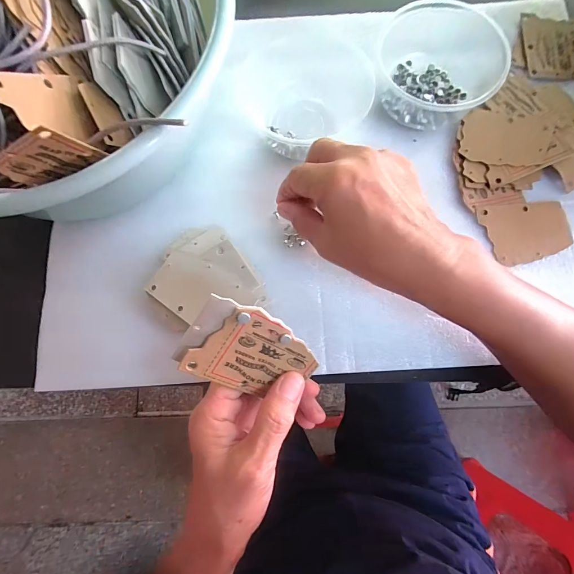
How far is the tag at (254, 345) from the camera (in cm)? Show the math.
Endpoints: (188, 327), (311, 376)
True span ~ 8.1 cm
Span in the image = sqrt((311 - 188)**2 + (376 - 327)**2) = 132 px
Focal length ~ 320 px
Distance = focal length * true span / span in the image = 320 * 8.1 / 132 = 19.6 cm
